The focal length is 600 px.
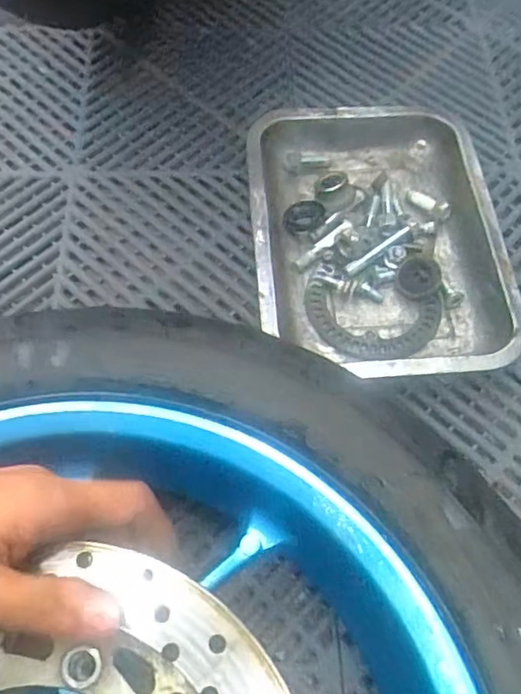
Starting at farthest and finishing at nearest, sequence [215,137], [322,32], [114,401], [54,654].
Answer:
[322,32]
[215,137]
[114,401]
[54,654]

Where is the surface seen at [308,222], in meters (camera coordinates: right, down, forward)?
(0.039, -0.101, 0.496)

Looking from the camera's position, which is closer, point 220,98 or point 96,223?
point 96,223

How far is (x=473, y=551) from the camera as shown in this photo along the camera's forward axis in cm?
27.5

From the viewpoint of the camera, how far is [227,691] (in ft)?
0.779

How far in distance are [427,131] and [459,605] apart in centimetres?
39.8

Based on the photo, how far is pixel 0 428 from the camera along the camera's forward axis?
1.044 ft

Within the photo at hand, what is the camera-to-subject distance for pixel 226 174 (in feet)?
1.773

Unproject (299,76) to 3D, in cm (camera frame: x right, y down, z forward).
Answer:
(3.8, -26.4, 59.8)

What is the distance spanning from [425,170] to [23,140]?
14.27 inches

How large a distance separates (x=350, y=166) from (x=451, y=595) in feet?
1.243

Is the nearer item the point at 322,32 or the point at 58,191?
the point at 58,191

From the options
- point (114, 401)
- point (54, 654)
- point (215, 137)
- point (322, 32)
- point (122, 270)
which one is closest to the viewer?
point (54, 654)

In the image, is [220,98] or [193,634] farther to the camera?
[220,98]

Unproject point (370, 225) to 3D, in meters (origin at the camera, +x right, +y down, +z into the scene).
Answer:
(0.089, -0.099, 0.496)

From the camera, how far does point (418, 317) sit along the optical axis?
1.532ft

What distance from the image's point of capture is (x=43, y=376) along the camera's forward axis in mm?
324

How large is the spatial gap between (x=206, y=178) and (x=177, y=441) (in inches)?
11.75

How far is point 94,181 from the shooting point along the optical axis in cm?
53.6

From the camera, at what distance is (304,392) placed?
1.035ft

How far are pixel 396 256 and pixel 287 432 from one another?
230 millimetres

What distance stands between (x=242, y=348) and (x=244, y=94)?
35.5 cm

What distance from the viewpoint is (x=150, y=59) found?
1.979 feet
